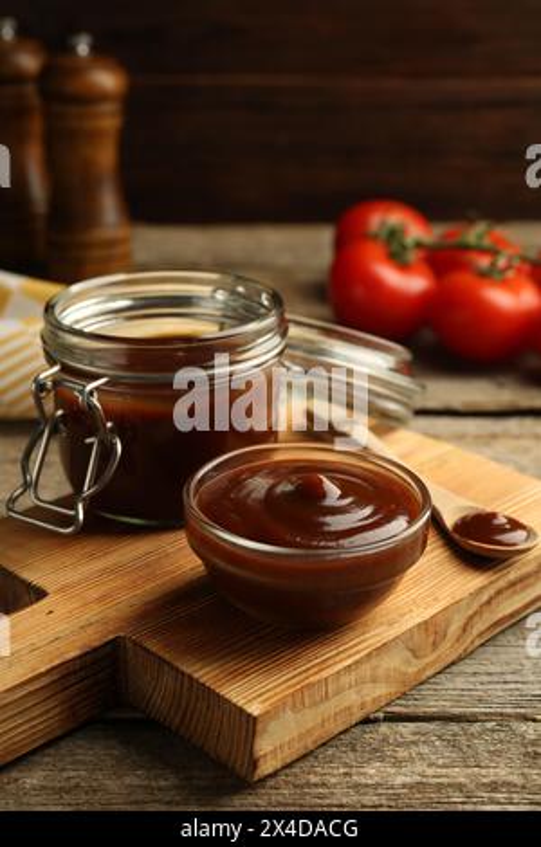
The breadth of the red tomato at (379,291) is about 6 cm.
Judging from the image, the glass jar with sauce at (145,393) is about 15 cm long.
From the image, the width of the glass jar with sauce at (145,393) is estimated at 10 cm.
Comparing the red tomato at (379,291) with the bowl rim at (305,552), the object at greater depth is the red tomato.
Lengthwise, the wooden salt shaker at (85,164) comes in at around 14 cm.
